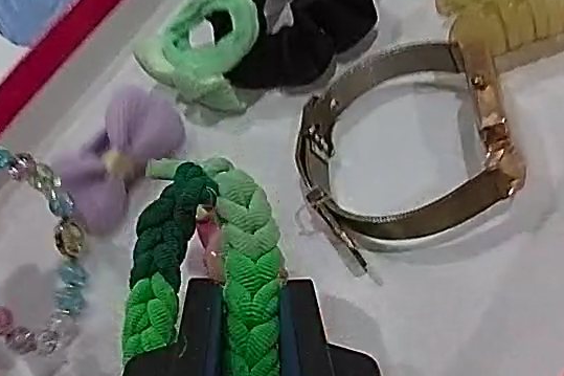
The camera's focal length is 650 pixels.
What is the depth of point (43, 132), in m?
0.24
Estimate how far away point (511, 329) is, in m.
0.13
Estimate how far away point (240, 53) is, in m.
0.20
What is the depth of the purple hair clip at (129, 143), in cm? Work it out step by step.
Actual size ≈ 4.8 cm
Endpoints: (75, 207), (168, 98)
Apparent size = √((168 - 75)² + (207 - 98)²) = 143 px
Depth = focal length × actual size / apparent size = 650 × 4.8 / 143 = 21.8 cm
